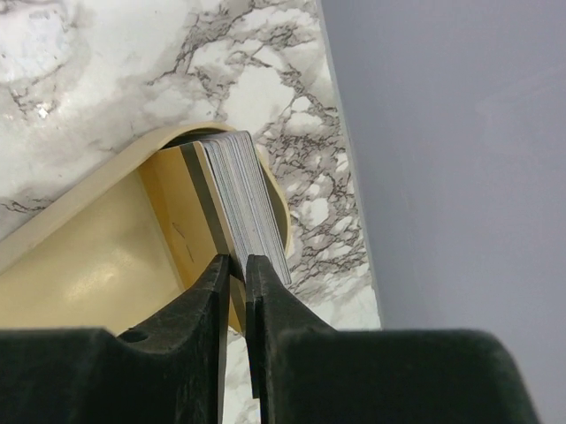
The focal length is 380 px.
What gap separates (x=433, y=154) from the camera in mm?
305

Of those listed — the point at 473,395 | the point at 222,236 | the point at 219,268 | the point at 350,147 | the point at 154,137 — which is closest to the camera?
the point at 473,395

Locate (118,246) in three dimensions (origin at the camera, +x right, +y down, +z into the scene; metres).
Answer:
(-0.089, 0.019, 0.201)

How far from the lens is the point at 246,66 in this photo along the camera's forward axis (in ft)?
0.776

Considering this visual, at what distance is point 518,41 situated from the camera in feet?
0.774

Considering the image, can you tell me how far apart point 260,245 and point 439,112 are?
199 mm

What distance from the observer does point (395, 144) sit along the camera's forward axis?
31.9 centimetres

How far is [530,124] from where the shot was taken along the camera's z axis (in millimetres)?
253

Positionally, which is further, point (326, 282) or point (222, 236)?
point (326, 282)

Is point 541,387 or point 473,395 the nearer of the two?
point 473,395

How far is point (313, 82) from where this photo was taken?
0.274 metres

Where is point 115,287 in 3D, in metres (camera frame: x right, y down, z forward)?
(-0.092, 0.042, 0.204)

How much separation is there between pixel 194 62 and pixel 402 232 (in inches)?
9.31

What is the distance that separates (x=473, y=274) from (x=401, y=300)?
0.300ft

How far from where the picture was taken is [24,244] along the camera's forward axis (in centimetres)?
16.4

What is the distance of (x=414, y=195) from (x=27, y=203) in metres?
0.280

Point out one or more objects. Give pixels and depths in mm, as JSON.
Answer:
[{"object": "tan shallow tray", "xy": [57, 216], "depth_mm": 170}]

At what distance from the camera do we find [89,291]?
0.196 metres
